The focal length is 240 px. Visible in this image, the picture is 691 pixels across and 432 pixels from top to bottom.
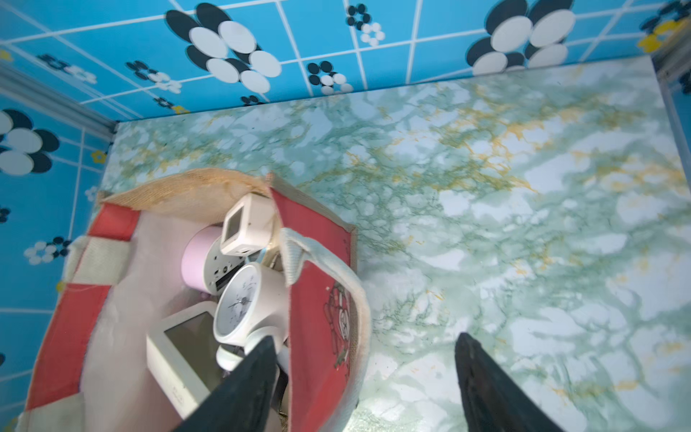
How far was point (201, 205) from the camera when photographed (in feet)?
0.898

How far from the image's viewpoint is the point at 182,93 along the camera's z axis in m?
0.522

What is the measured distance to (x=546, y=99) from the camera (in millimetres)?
405

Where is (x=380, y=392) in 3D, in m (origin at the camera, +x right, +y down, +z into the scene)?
(0.038, 0.242, 0.348)

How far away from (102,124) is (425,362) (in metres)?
0.890

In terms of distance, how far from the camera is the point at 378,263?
392 millimetres

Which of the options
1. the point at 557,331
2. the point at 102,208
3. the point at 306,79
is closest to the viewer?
the point at 102,208

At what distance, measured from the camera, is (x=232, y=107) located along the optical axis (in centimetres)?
55.0

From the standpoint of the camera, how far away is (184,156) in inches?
20.47

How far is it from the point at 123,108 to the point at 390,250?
0.699m

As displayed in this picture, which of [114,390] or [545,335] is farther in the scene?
[545,335]

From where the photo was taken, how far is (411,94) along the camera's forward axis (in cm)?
45.6

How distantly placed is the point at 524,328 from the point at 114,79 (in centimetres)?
85.4

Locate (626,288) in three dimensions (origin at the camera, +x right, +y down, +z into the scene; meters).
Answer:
(0.362, 0.094, 0.320)

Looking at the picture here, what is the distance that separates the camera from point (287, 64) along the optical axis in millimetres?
447

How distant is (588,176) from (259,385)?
490mm

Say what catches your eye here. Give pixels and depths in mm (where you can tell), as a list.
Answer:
- red side panel [317,299]
- white twin-bell alarm clock [243,302]: 241 mm

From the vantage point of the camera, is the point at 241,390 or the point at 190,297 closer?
the point at 241,390
